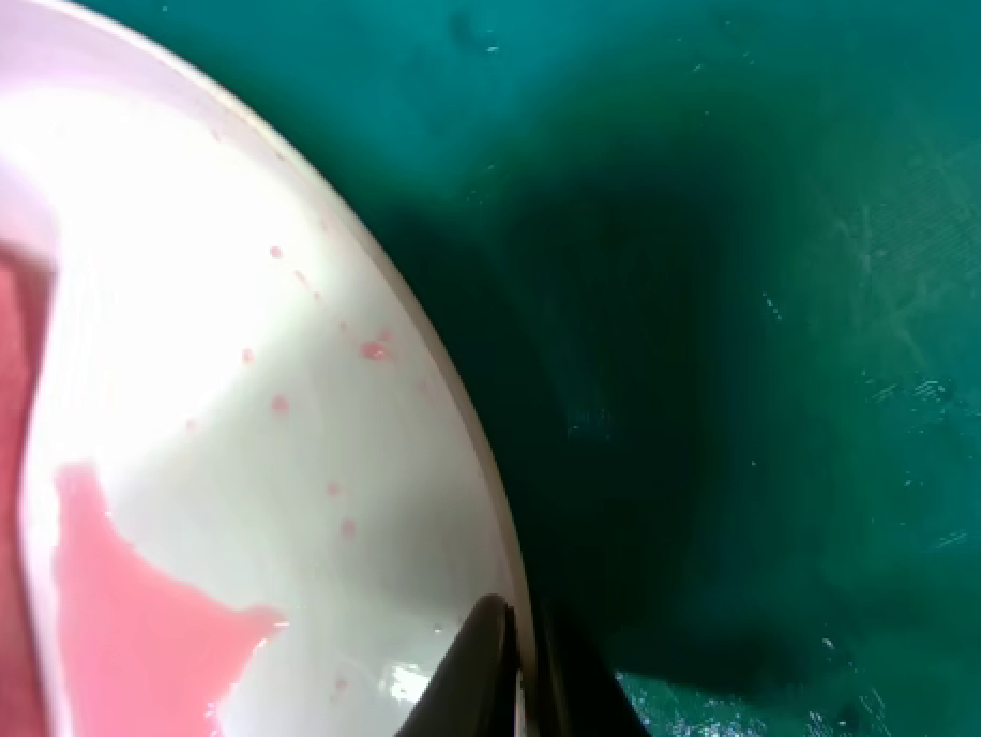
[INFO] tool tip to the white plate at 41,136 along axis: 4.0 cm
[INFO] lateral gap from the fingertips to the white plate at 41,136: Left 7.5 cm
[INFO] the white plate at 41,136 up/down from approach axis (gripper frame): Up 6.1 cm
